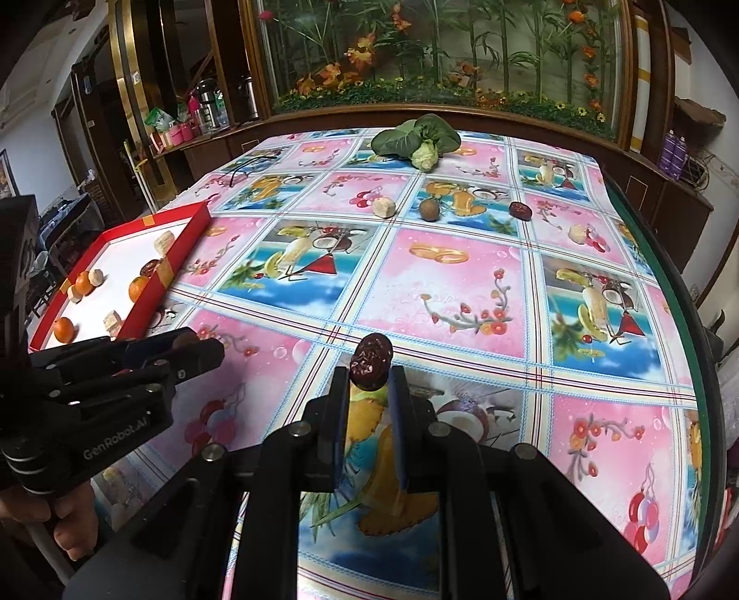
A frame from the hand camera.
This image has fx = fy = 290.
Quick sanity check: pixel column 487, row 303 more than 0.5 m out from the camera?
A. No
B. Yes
A
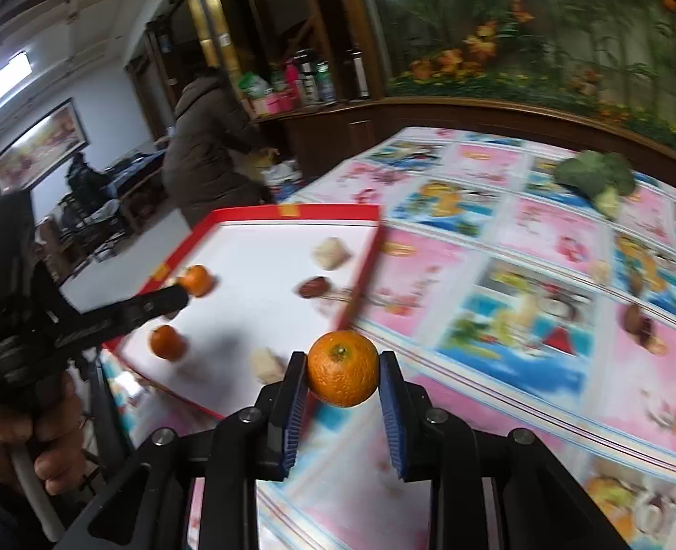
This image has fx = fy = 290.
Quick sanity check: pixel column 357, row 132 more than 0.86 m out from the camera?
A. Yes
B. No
A
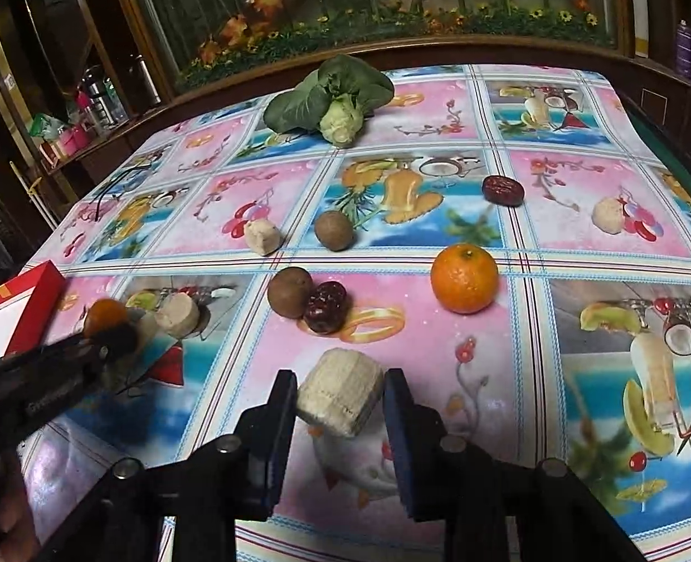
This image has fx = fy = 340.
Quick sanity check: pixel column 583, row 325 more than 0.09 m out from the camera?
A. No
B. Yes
B
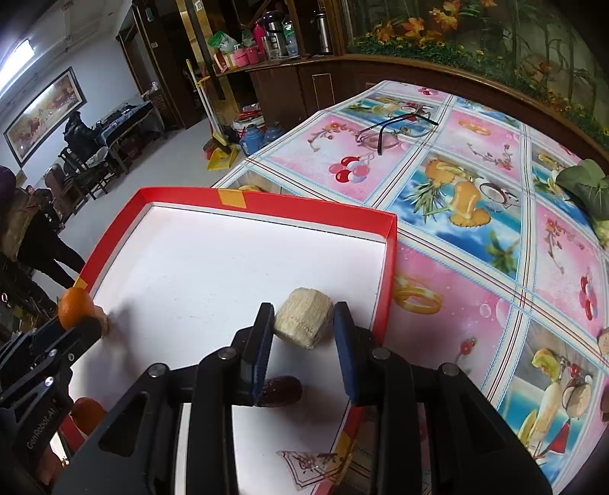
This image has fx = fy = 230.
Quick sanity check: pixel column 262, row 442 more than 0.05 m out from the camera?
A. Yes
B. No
A
